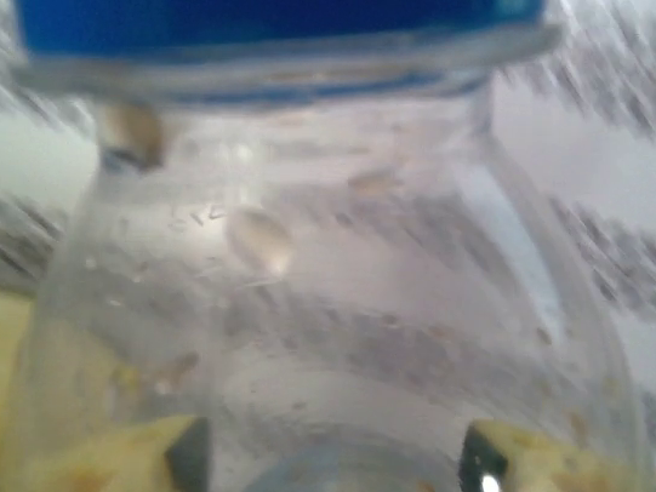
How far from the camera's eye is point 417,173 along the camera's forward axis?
0.367 m

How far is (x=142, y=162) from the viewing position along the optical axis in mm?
350

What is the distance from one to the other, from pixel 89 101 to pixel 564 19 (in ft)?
1.085

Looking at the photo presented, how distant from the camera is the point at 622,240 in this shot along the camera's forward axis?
1.271ft

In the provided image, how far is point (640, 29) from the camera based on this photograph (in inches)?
12.88

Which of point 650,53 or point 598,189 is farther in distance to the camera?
point 598,189

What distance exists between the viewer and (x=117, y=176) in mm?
354

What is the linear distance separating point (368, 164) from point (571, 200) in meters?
0.164

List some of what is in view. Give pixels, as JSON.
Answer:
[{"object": "blue label", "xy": [284, 13]}]

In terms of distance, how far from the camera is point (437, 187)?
14.58 inches

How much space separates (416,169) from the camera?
1.200 ft

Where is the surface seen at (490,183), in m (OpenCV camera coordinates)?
(0.125, -0.048, 0.368)

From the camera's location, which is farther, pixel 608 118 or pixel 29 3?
pixel 608 118

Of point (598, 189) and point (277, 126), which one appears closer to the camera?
point (277, 126)

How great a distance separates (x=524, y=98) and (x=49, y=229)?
1.225 feet

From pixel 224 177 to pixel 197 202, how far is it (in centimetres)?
2.8

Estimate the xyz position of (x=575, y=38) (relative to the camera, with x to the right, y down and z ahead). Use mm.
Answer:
(170, -142, 329)

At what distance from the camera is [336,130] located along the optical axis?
1.159ft
